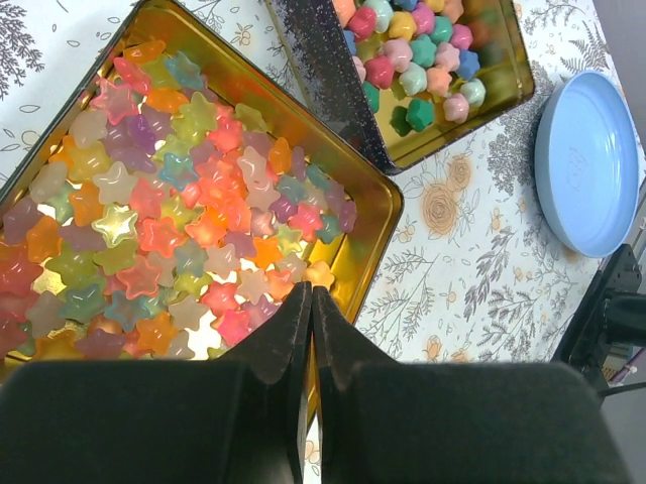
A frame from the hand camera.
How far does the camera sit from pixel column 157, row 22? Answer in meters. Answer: about 0.18 m
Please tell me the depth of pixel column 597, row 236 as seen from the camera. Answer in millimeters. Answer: about 453 mm
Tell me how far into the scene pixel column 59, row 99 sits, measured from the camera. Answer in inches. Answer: about 8 in
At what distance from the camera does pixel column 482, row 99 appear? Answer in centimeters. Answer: about 33 cm
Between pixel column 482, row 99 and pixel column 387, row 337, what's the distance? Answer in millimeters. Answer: about 214 mm
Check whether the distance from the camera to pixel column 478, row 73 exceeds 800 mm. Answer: no
